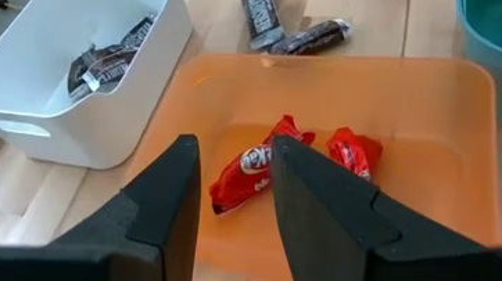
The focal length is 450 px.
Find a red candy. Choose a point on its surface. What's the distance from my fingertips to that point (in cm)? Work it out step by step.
Where the fingertips would meet: pixel (237, 153), depth ≈ 11.0 cm
Red candy: pixel (355, 151), depth ≈ 26.7 cm
Ahead = object depth - fingertip depth = 26.7 - 11.0 = 15.7 cm
Right of the fingertips ≈ 8.5 cm
Down from the fingertips ≈ 2.7 cm
Straight-line distance = sqrt(ahead^2 + right^2 + down^2) = sqrt(15.7^2 + 8.5^2 + 2.7^2) = 18.1 cm
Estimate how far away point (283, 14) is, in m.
0.41
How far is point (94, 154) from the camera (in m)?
0.34
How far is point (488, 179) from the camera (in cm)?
19.9
